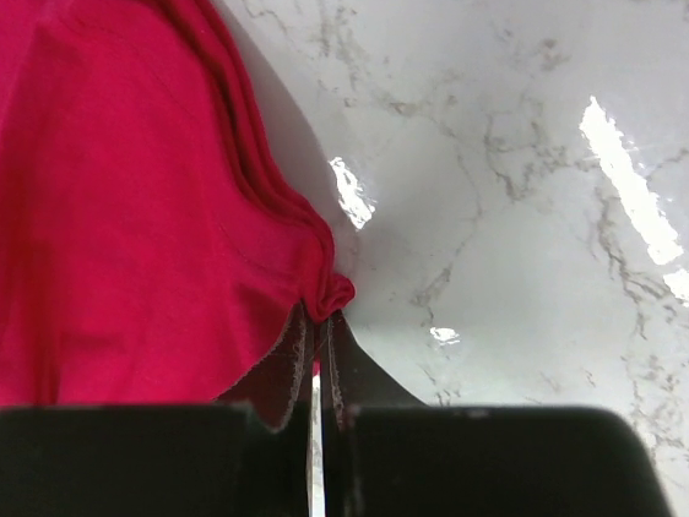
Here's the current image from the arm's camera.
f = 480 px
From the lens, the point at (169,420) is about 3.3 centimeters away.
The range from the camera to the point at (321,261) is 13.7 centimeters.
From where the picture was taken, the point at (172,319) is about 16.6 centimeters away.
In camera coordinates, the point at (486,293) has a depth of 13.3 centimeters.
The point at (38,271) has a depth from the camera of 17.1 centimeters.
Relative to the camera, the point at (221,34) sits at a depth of 12.3 centimeters.
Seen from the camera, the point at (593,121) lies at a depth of 10.7 centimeters.
